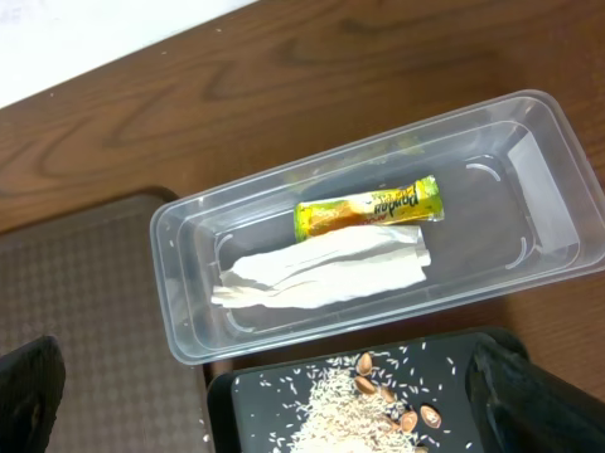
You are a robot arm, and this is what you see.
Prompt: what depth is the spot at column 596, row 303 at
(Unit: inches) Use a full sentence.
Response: The camera sees the spot at column 596, row 303 at a depth of 14.2 in.

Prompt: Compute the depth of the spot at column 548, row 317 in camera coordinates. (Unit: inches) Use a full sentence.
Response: From where the picture was taken, the spot at column 548, row 317 is about 14.3 in away.

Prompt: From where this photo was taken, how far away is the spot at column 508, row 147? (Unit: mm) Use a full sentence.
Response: Measured from the camera, the spot at column 508, row 147 is 362 mm away.

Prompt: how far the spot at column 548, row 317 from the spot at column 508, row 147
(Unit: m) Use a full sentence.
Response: A straight line from the spot at column 548, row 317 to the spot at column 508, row 147 would be 0.147 m long.

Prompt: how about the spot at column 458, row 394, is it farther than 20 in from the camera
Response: no

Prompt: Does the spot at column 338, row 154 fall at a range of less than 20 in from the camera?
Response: yes

